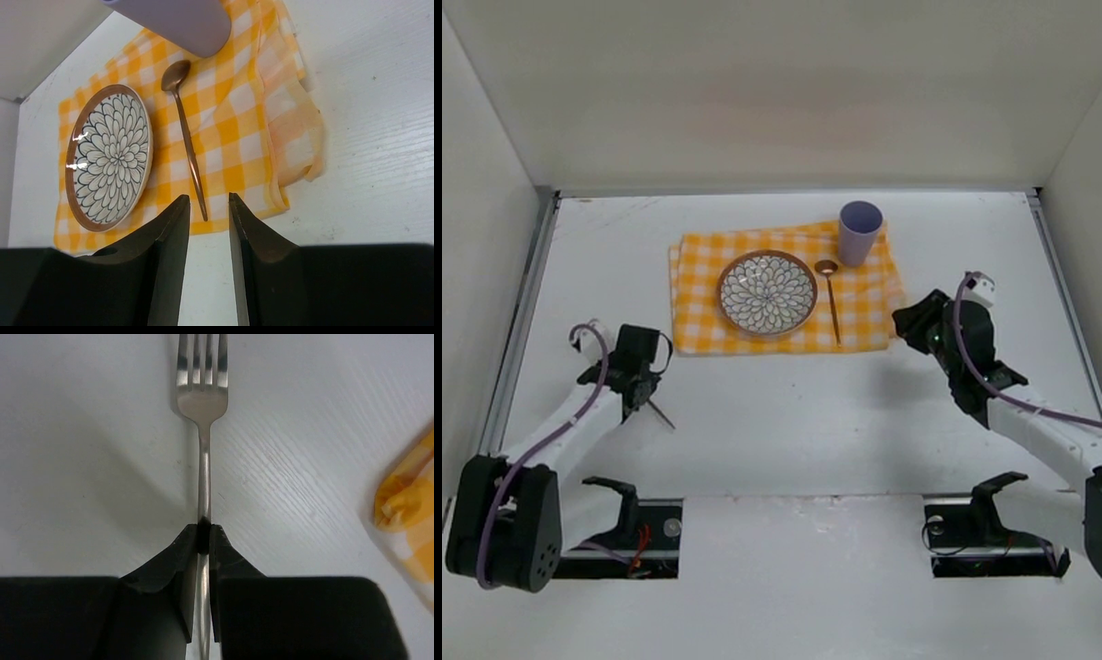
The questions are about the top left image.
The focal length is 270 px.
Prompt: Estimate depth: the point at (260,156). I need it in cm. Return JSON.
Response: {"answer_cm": 24.8}

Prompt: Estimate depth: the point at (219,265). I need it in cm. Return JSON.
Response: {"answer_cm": 27.7}

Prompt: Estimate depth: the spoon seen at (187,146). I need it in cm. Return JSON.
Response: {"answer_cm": 31.0}

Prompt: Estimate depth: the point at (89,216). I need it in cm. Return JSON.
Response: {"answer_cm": 38.4}

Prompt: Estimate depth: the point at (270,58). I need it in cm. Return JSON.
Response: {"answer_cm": 24.6}

